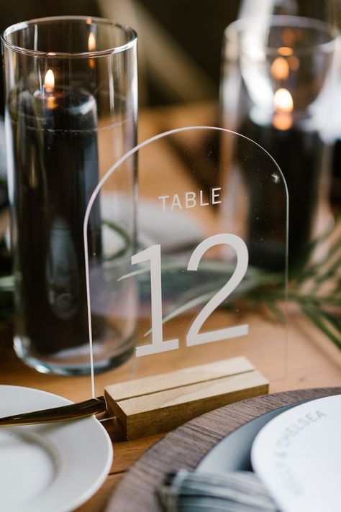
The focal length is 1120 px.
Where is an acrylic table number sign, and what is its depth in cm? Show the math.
Position in the image: (189, 275)
Edge pixels: (172, 426), (204, 126)
Span in the image = sqrt((204 - 172)^2 + (426 - 126)^2) = 302 px
True span: about 19.5 cm
Depth = focal length * true span / span in the image = 1120 * 19.5 / 302 = 72.3 cm
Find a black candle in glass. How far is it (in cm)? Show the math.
Position in the image: (55, 211)
Edge pixels: (51, 69), (53, 352)
Span in the image = sqrt((53 - 51)^2 + (352 - 69)^2) = 283 px
True span: about 18.4 cm
Depth = focal length * true span / span in the image = 1120 * 18.4 / 283 = 72.8 cm
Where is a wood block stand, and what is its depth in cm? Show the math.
Position in the image: (182, 395)
Edge pixels: (110, 411), (262, 375)
Span in the image = sqrt((262 - 110)^2 + (411 - 375)^2) = 156 px
True span: about 9.9 cm
Depth = focal length * true span / span in the image = 1120 * 9.9 / 156 = 71.1 cm
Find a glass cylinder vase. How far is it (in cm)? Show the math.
Position in the image: (285, 108)
Edge pixels: (264, 15), (305, 257)
Span in the image = sqrt((305 - 264)^2 + (257 - 15)^2) = 245 px
True span: about 20.8 cm
Depth = focal length * true span / span in the image = 1120 * 20.8 / 245 = 95.1 cm
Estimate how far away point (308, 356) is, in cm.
79.3
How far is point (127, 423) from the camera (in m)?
0.69
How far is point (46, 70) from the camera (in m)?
0.69
